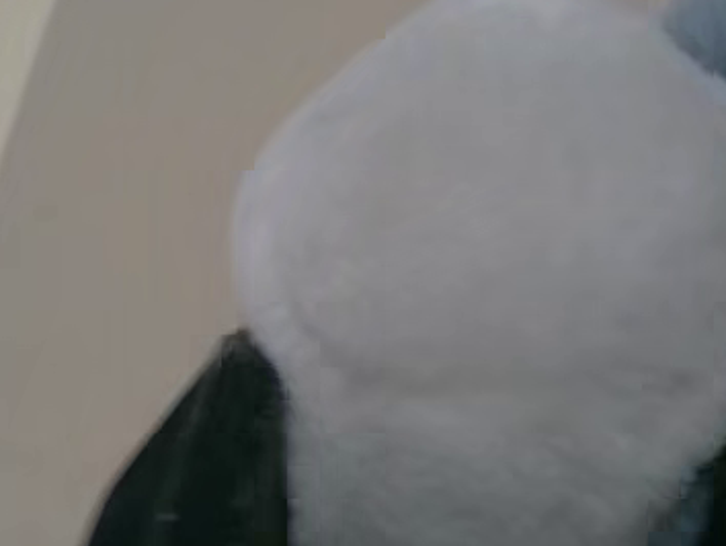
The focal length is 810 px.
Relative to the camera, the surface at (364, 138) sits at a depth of 2.8 inches.
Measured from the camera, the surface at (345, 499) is 2.7 inches away.
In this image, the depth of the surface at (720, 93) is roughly 2.8 inches.
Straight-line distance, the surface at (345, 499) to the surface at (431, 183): 1.1 inches.
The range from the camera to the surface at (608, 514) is 2.5 inches.
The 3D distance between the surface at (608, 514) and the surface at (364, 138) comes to 1.5 inches.
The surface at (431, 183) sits 2.7 inches from the camera.
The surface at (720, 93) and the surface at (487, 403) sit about 1.4 inches from each other.
